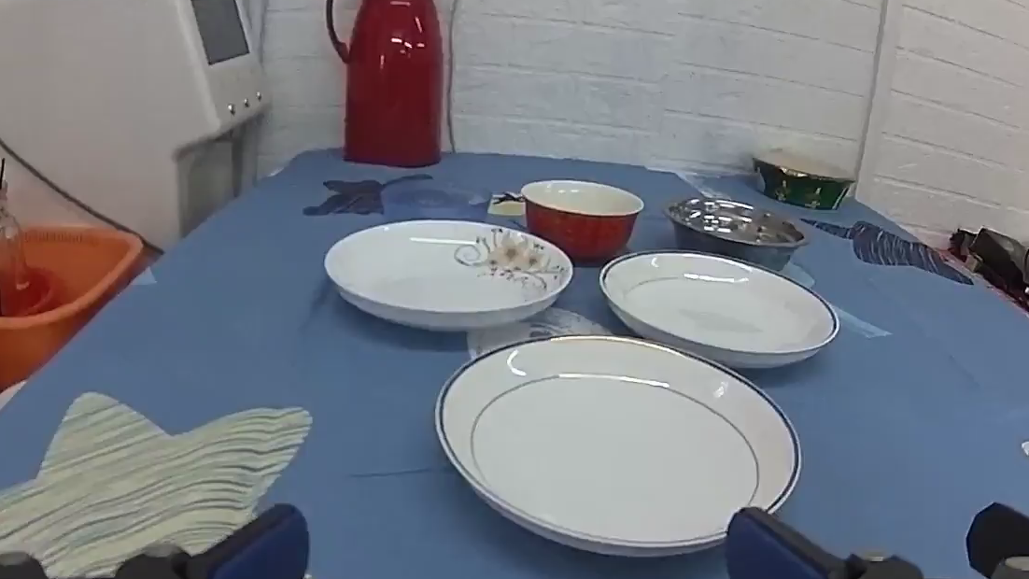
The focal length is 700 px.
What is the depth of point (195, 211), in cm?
86.6
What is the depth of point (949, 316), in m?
0.59
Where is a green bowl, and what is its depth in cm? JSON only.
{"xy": [801, 178], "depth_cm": 89.6}
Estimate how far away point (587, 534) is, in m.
0.27
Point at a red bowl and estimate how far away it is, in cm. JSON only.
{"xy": [582, 216], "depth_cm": 56.3}
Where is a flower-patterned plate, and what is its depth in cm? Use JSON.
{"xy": [447, 272], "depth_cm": 55.2}
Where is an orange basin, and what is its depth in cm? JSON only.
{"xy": [25, 294], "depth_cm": 70.2}
